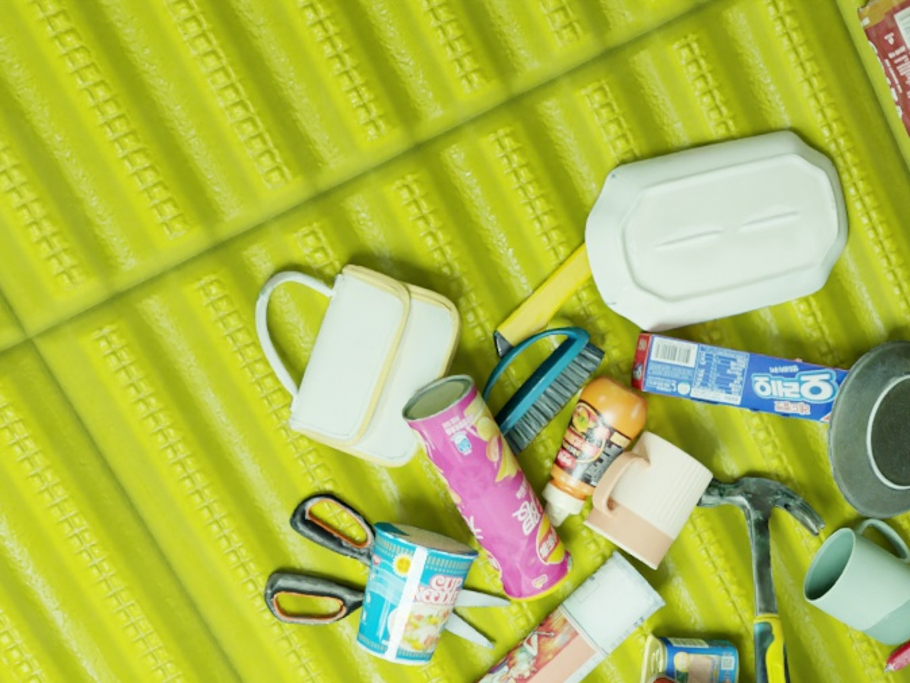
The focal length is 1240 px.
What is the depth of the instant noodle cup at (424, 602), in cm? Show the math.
Edge pixels: (428, 530), (392, 663)
True span across the line of sight ≈ 12.3 cm
Span in the image = √((428 - 392)² + (663 - 530)²) = 138 px
Distance = focal length × true span / span in the image = 1240 × 12.3 / 138 = 110.5 cm
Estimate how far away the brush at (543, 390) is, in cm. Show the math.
Edge pixels: (587, 332), (498, 427)
True span across the line of sight ≈ 12.0 cm
Span in the image = √((587 - 498)² + (427 - 332)²) = 130 px
Distance = focal length × true span / span in the image = 1240 × 12.0 / 130 = 114.5 cm
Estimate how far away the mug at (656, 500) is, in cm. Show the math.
Edge pixels: (678, 447), (615, 546)
True span across the line of sight ≈ 10.9 cm
Span in the image = √((678 - 615)² + (546 - 447)²) = 117 px
Distance = focal length × true span / span in the image = 1240 × 10.9 / 117 = 115.5 cm
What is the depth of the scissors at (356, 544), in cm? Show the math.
Edge pixels: (289, 522), (509, 604)
True span across the line of sight ≈ 22.0 cm
Span in the image = √((509 - 289)² + (604 - 522)²) = 235 px
Distance = focal length × true span / span in the image = 1240 × 22.0 / 235 = 116.1 cm
